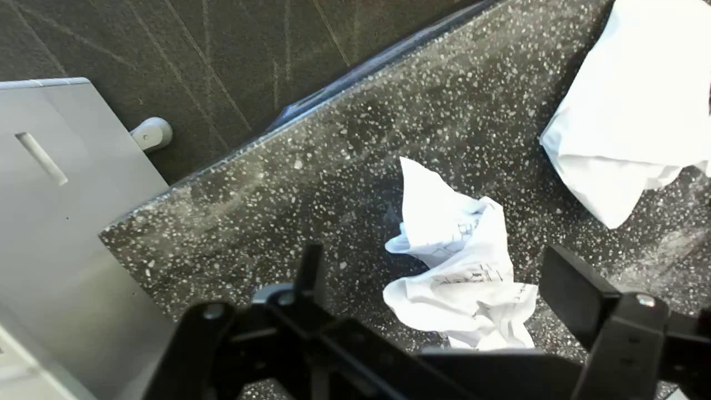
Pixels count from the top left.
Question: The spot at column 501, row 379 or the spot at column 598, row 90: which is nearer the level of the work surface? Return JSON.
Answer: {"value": "spot at column 598, row 90"}

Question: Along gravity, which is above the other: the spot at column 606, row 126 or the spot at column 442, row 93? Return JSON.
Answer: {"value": "spot at column 606, row 126"}

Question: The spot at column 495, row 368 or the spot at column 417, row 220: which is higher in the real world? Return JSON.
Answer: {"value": "spot at column 495, row 368"}

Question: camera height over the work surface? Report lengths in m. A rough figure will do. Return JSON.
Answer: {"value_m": 0.24}

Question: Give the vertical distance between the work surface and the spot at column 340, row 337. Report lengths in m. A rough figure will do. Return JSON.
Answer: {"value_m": 0.17}

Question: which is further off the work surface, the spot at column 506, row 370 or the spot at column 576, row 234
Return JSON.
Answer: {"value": "spot at column 506, row 370"}

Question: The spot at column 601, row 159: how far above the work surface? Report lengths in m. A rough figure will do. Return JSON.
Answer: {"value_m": 0.03}

